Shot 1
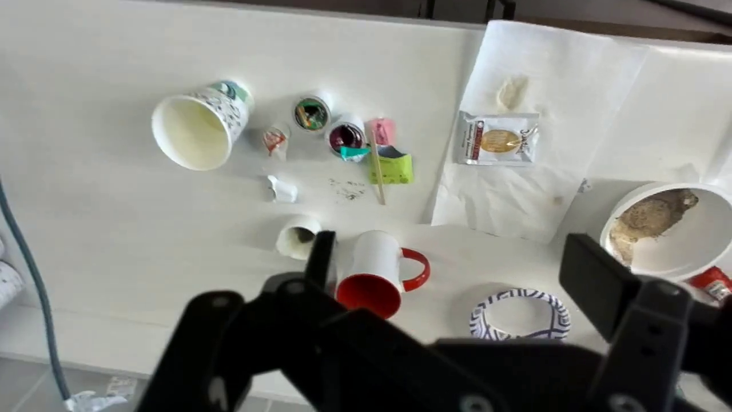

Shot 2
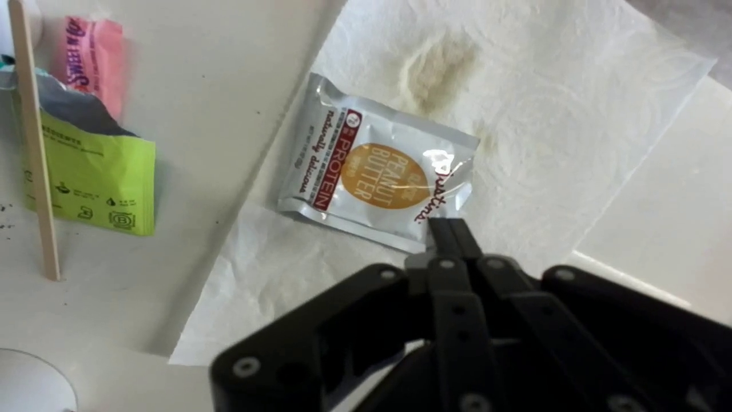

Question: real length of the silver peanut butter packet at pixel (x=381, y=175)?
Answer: Around 9.6 cm long.

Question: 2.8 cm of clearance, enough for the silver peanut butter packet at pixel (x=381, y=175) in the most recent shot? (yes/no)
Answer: no

